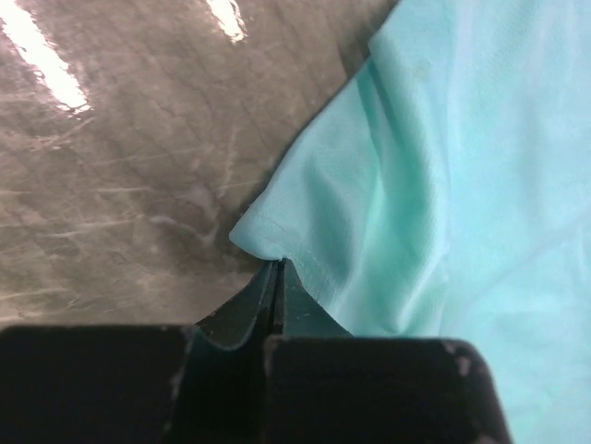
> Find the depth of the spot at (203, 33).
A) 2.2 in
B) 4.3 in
B)
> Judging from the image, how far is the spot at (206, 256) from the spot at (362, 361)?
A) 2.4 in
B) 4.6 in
B)
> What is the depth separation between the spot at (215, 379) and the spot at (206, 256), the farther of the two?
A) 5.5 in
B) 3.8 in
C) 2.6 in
B)
